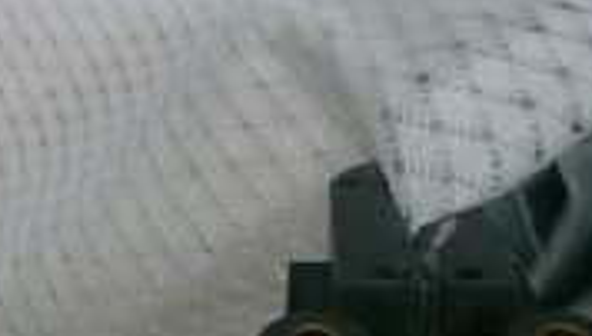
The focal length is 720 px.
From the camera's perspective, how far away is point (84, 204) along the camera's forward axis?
0.174 metres

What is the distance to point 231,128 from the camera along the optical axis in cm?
16.8

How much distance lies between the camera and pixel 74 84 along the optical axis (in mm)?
194

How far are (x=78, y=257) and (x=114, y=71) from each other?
0.170ft

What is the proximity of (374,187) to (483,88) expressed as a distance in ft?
0.079

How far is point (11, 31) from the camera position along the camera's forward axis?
20.2 centimetres

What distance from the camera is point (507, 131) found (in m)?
0.105

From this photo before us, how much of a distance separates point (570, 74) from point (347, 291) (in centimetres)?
5.6

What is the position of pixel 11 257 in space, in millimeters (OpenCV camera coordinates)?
(-67, 21, 175)

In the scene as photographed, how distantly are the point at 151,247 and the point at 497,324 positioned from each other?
105 millimetres

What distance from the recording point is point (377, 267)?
81 mm

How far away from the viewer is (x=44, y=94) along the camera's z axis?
0.195 meters

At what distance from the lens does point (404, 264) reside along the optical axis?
0.267 ft

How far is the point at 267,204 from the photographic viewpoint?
0.161 meters

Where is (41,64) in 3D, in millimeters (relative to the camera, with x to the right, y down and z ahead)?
(-68, -28, 198)

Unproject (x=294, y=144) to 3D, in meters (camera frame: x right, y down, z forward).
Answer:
(0.000, -0.005, 0.162)
